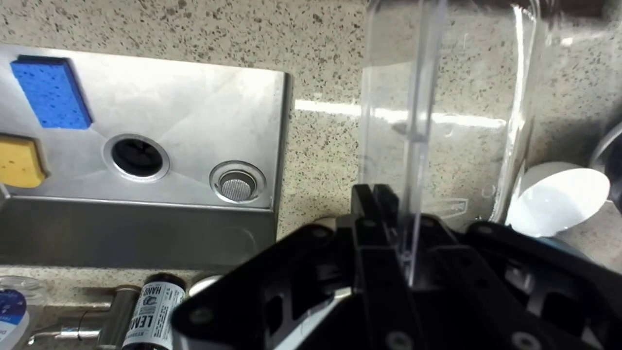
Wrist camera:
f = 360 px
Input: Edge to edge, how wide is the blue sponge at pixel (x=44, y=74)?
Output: Around 81 mm across.
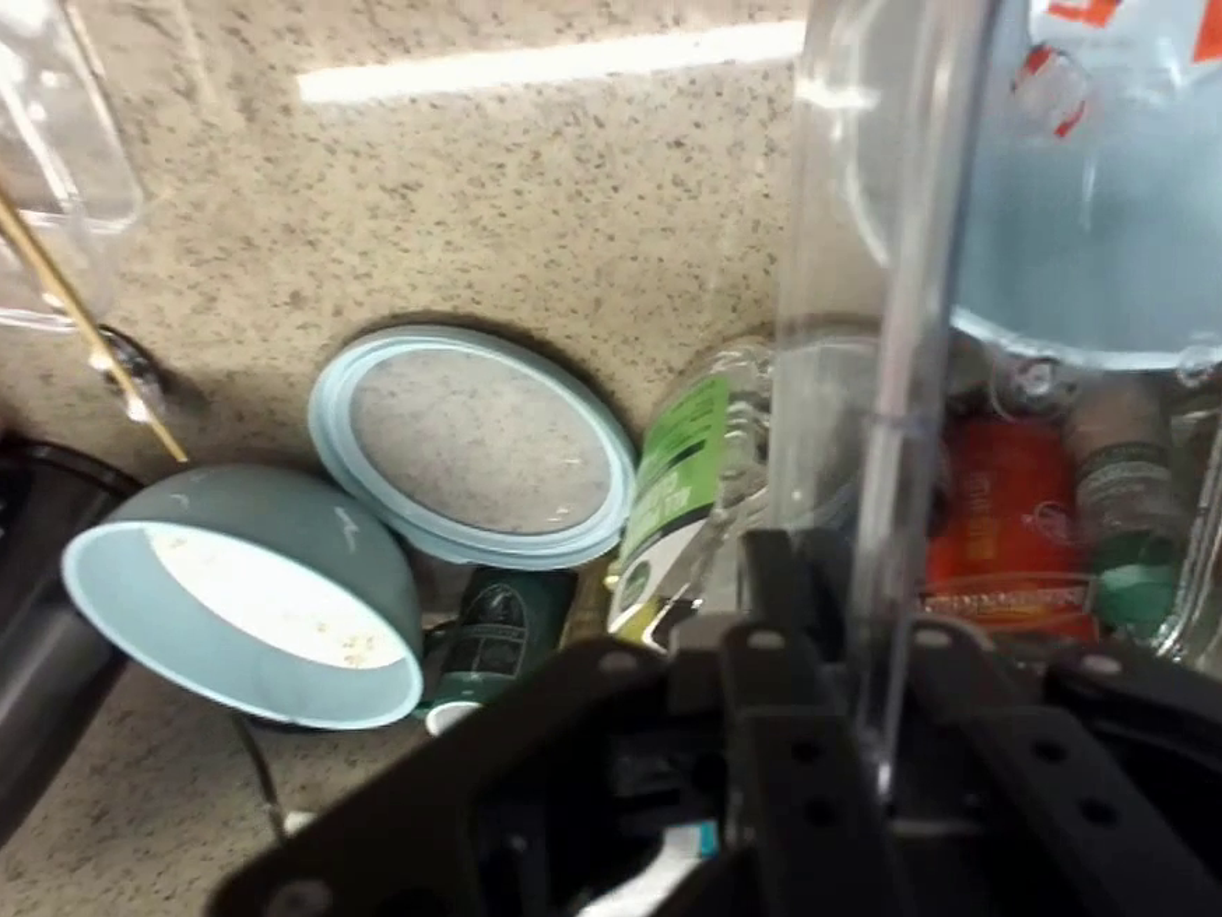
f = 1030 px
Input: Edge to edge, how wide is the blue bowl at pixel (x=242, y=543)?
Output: Around 195 mm across.
